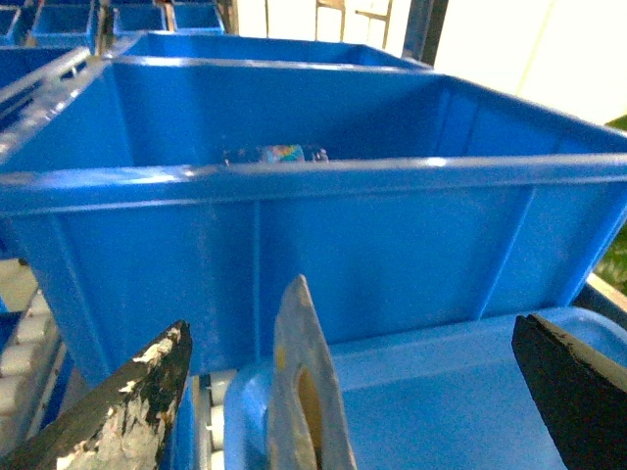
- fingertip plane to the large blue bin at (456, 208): 6.6in
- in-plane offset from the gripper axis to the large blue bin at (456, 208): right: 3.2in, down: 1.8in
